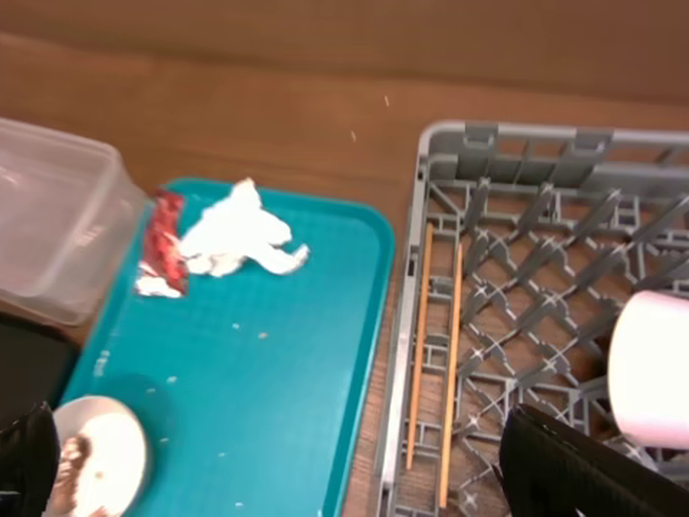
State the lateral offset of the wooden chopstick at pixel <458, 266> with respect to the gripper tips.
A: 18 cm left
B: 18 cm right
Answer: B
How far past the fingertips, in the pointing direction, is the wooden chopstick at pixel <458, 266>?
A: 9 cm
B: 35 cm
C: 68 cm
D: 18 cm
Answer: B
